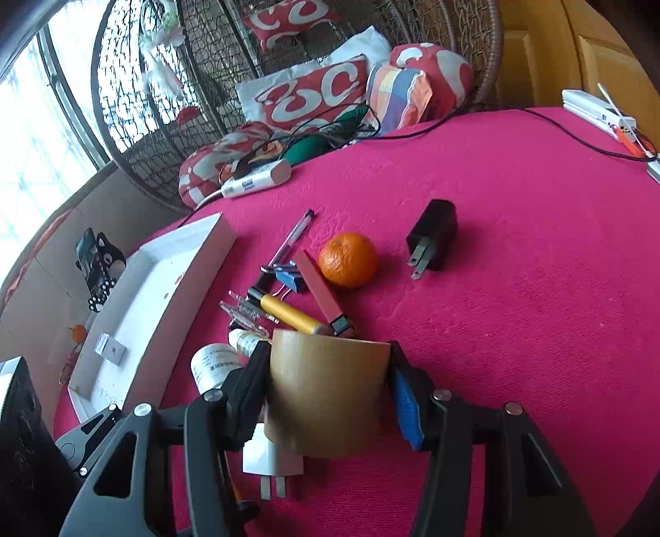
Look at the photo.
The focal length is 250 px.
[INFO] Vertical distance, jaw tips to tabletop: 2.2 centimetres
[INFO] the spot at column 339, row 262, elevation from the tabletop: 2.5 centimetres
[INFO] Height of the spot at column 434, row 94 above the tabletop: 4.9 centimetres
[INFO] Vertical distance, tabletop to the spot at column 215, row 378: 3.4 centimetres
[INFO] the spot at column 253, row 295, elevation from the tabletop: 2.2 centimetres
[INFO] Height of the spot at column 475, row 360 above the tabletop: 0.0 centimetres
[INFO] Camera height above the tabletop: 13.2 centimetres
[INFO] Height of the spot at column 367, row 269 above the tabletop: 1.6 centimetres
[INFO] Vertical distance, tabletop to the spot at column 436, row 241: 2.3 centimetres
